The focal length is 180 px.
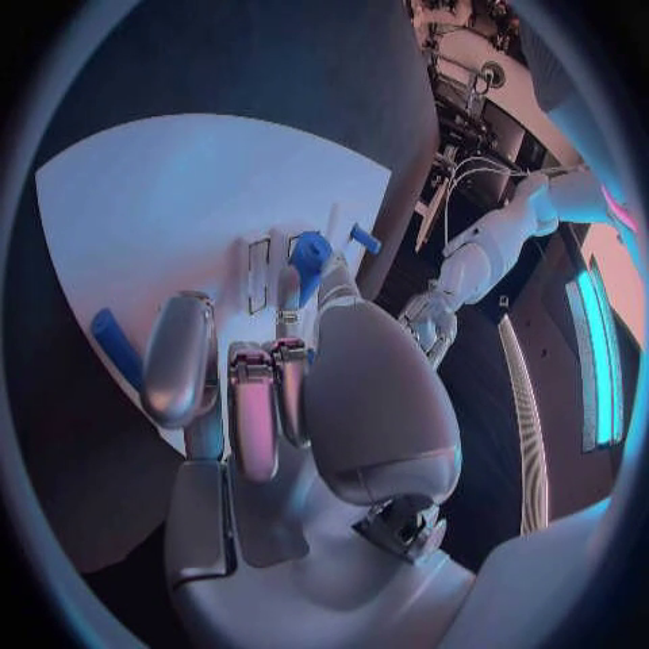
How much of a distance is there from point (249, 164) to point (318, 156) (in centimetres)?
7.1

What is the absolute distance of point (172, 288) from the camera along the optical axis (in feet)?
0.31

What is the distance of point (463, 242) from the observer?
11.74 inches

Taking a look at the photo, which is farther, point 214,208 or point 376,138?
point 376,138

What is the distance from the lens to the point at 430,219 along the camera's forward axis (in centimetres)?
124.5

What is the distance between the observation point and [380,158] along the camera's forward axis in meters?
0.22

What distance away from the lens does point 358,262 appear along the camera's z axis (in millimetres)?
354

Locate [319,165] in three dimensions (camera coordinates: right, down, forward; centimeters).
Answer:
(0.0, -11.8, 14.6)

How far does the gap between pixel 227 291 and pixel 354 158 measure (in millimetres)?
181

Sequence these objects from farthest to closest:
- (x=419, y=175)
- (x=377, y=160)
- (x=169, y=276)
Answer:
(x=419, y=175) → (x=377, y=160) → (x=169, y=276)

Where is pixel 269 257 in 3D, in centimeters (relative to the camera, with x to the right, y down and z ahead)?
(-4.1, -4.3, 14.2)

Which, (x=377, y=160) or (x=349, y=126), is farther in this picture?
(x=377, y=160)

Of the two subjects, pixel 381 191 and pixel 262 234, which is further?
pixel 381 191

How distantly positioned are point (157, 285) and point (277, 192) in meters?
0.10

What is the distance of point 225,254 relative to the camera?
119 mm

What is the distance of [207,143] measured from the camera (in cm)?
7.1

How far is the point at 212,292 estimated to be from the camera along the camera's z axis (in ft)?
0.41

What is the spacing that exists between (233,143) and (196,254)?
0.06 meters

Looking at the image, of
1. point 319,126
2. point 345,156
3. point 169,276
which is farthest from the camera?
point 345,156

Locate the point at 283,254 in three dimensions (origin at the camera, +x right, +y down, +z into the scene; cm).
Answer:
(-3.1, -4.7, 14.9)

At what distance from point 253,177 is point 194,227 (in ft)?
0.16

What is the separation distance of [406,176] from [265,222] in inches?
14.87

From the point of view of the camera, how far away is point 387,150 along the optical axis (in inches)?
8.88
